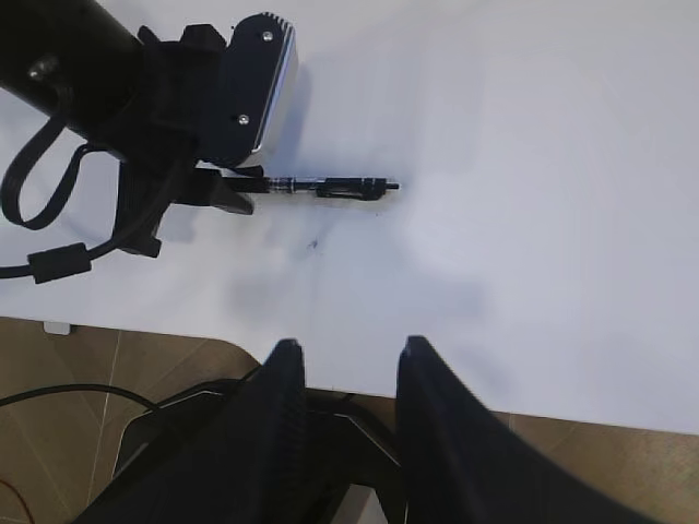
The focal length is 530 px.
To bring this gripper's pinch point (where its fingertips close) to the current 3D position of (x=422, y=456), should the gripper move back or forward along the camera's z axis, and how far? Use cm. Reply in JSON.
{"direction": "back", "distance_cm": 2.9}

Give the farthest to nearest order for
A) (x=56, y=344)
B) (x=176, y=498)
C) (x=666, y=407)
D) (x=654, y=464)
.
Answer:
(x=56, y=344) → (x=654, y=464) → (x=666, y=407) → (x=176, y=498)

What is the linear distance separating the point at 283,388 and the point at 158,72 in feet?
0.64

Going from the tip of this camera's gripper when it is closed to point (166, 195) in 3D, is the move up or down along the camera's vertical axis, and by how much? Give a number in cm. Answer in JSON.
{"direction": "up", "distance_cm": 4.7}

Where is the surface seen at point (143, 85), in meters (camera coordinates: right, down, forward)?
(-0.093, -0.069, 0.241)

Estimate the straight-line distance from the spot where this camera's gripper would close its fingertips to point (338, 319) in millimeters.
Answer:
243

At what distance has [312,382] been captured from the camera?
357mm

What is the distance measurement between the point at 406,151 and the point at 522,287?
4.84 inches

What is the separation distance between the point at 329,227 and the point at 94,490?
105.1 cm

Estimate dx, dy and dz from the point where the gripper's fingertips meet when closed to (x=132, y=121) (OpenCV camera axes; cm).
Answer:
(-9.6, -7.9, 12.0)

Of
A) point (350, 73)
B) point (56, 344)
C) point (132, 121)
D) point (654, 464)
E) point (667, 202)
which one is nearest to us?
point (132, 121)

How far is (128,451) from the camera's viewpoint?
0.96 m

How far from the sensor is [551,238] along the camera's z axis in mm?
354

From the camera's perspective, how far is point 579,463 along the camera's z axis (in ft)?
3.13

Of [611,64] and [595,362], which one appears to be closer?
[595,362]

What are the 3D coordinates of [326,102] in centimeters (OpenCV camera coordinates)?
(-1.9, -10.3, 40.0)

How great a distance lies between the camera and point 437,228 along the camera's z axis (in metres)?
0.37

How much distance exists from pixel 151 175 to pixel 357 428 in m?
0.81

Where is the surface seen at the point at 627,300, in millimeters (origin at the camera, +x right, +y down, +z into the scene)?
(173, 38, 339)

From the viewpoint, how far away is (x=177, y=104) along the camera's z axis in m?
0.25

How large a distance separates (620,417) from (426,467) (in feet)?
0.95

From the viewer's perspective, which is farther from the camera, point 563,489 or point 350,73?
point 350,73

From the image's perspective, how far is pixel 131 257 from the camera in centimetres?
39.5

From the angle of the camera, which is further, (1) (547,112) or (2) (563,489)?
(1) (547,112)

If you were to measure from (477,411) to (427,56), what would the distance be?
35.1 centimetres

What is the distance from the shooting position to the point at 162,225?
0.40 meters

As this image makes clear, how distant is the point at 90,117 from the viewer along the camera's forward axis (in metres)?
0.23
